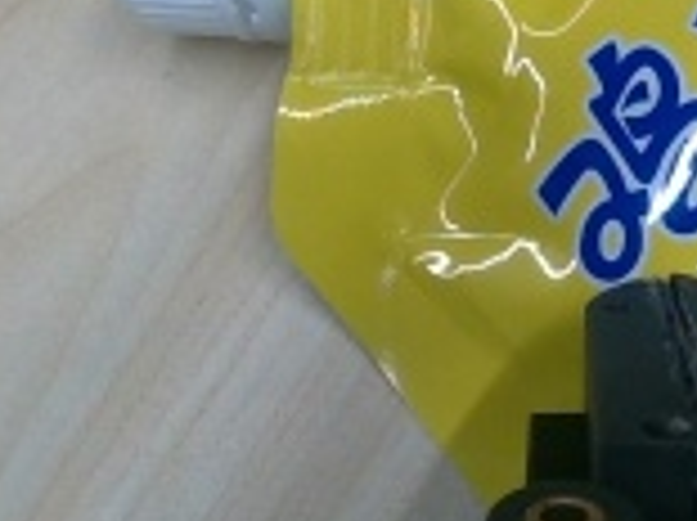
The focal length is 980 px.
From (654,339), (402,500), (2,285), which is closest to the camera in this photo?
(654,339)

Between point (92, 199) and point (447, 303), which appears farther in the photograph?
point (92, 199)

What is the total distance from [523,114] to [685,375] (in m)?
0.048

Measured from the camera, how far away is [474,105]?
118 millimetres

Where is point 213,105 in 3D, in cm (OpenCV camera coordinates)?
(-1.7, -2.0, 13.8)

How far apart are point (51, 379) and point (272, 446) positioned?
29 millimetres

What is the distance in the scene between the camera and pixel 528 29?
11.6cm

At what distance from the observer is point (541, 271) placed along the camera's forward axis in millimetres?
112

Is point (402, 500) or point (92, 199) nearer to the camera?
point (402, 500)

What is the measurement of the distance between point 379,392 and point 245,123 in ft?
0.135

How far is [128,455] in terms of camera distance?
125 millimetres

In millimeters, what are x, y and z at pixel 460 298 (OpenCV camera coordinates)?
(13, 5, 116)

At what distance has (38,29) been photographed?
148 millimetres

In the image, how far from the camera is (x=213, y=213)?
0.133m

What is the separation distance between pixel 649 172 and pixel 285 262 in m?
0.047

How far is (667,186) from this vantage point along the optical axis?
0.336 feet

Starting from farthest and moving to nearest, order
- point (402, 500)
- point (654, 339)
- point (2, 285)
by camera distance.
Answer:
point (2, 285)
point (402, 500)
point (654, 339)

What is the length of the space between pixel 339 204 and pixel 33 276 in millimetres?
42

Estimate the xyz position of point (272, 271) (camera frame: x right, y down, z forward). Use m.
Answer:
(-0.009, 0.002, 0.128)

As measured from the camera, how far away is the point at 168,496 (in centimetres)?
12.2

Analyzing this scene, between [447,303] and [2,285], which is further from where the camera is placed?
[2,285]

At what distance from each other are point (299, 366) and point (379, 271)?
1.5cm

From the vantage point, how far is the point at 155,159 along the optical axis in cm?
13.7
